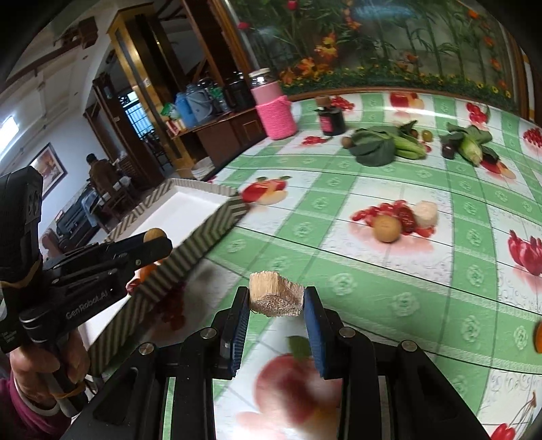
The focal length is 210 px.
Input: depth from camera for the spot at pixel (313, 149)
(Unit: mm)
Output: about 377 mm
Input: Estimate the camera's range to the spot at pixel (336, 188). (Unit: mm)
Output: about 268 mm
Input: How much distance lies between the spot at pixel (178, 160) and the spot at pixel (336, 188), point to point, in mm?
Output: about 2325 mm
Input: depth from camera for the spot at pixel (379, 90)
(Unit: mm)
Output: about 803 mm
Input: Compute the depth of the spot at pixel (241, 407) in camera coordinates. (Unit: mm)
Output: about 122 mm
Input: which is deeper the spot at pixel (301, 418) or the spot at pixel (178, 160)
Output: the spot at pixel (178, 160)
Input: The spot at pixel (381, 196) is how far from the camera, in mm?
Output: about 228 mm
Input: How far is the spot at pixel (241, 407) from the spot at pixel (301, 418), in mm?
Output: about 48 mm
